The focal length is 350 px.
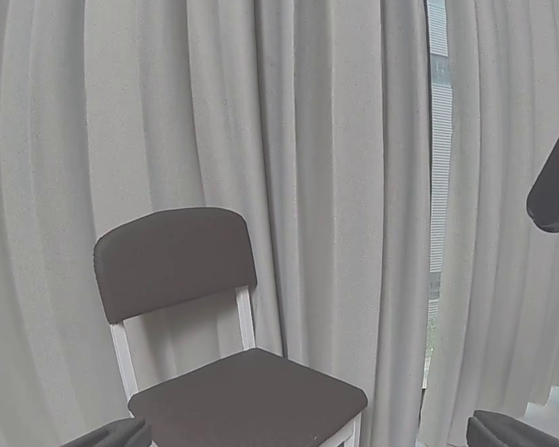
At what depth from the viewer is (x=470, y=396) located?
35.33 inches

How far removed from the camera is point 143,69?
2.507 feet

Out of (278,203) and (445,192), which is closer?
(278,203)

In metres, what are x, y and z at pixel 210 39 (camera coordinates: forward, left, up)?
(0.810, 0.175, 0.460)

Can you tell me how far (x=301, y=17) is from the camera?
735mm

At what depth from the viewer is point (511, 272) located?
978 mm

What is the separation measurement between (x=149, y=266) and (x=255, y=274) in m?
0.279

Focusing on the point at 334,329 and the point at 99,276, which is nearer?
the point at 99,276

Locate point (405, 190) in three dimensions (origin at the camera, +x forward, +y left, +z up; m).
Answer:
(0.825, -0.309, 0.085)

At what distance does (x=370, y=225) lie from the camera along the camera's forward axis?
0.809m

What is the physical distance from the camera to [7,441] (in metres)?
0.704

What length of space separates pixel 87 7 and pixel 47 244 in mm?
578

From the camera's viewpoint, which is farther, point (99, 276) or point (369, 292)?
point (369, 292)

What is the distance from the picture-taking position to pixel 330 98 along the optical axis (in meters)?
0.823

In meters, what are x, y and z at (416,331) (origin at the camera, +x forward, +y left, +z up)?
(0.837, -0.357, -0.281)

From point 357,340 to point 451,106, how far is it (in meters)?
0.679

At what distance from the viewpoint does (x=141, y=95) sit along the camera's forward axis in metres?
0.772

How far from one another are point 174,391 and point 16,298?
50.2 centimetres

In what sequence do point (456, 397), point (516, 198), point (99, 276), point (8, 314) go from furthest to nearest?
point (516, 198)
point (456, 397)
point (8, 314)
point (99, 276)

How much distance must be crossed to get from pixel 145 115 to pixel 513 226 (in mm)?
1091

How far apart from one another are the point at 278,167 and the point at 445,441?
944 millimetres

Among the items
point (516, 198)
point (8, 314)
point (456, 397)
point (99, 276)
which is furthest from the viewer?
point (516, 198)

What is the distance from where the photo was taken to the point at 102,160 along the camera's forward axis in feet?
2.539
